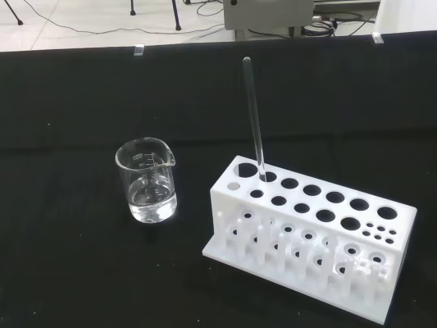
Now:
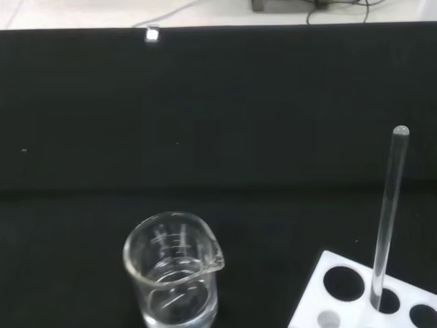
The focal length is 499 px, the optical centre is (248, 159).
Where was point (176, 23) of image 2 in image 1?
hidden
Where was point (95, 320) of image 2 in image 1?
[98, 213]
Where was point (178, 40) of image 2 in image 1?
[159, 53]
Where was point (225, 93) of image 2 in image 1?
[190, 86]
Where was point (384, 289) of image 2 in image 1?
[268, 171]
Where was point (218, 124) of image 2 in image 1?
[184, 105]
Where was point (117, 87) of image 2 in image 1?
[114, 84]
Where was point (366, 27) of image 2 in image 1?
[298, 41]
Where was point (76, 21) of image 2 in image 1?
hidden
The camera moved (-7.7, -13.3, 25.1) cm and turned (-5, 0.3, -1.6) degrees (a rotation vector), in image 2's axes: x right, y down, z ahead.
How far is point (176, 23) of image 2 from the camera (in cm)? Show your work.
In image 1: hidden, so can't triangulate
Estimated depth ~ 218.3 cm
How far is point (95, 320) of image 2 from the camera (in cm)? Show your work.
In image 1: (98, 213)
Lens distortion: small
Without the rotation = (98, 213) rotated by (5, -0.3, 1.6) degrees = (95, 165)
Parallax in y = 165 - 320 = -155 px
Pixels from centre = 165 - 159 = 6 px
Depth = (focal length * move down - pixels from centre * move ahead) / parallax = (499 * (-13.3) - 6 * 25.1) / (-155) = (-6636.7 - 150.6) / (-155) = -6787.3 / (-155) = 43.8 cm
